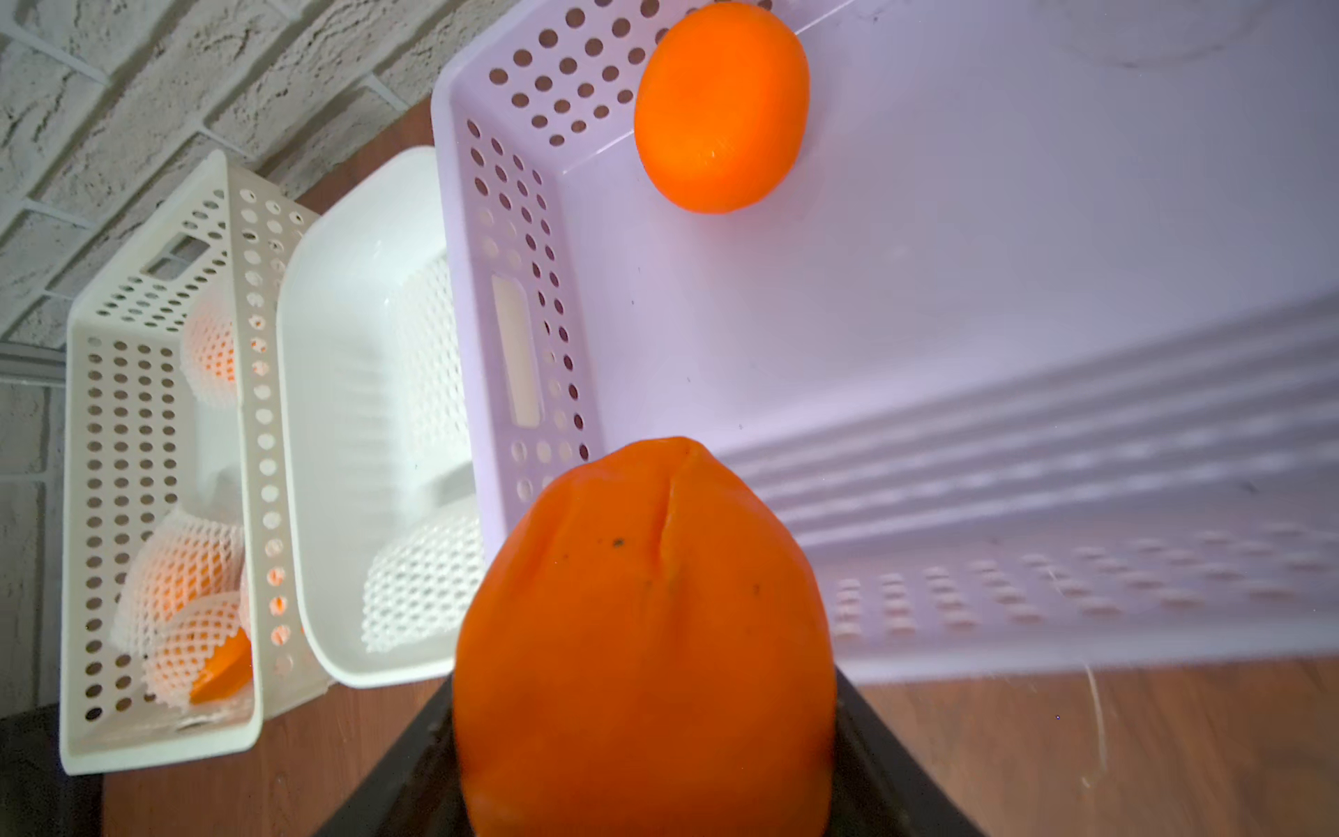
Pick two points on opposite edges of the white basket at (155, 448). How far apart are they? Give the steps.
Real size ≈ 33.4 cm
Edges: (178, 187), (195, 758)
Size in pixels = √((195 − 178)² + (758 − 187)²) = 571 px
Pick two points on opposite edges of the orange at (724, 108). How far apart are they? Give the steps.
Real size ≈ 7.1 cm
Edges: (638, 94), (805, 122)
Size in pixels = √((805 − 638)² + (122 − 94)²) = 169 px
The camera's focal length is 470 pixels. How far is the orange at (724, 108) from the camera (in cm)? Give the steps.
Depth = focal length × real size ÷ size in pixels = 470 × 7.1 ÷ 169 = 19.7 cm
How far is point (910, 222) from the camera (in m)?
0.20
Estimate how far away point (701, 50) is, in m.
0.19
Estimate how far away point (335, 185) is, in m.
0.40
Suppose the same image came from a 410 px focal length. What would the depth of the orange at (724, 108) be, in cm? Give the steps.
Depth = focal length × real size ÷ size in pixels = 410 × 7.1 ÷ 169 = 17.2 cm
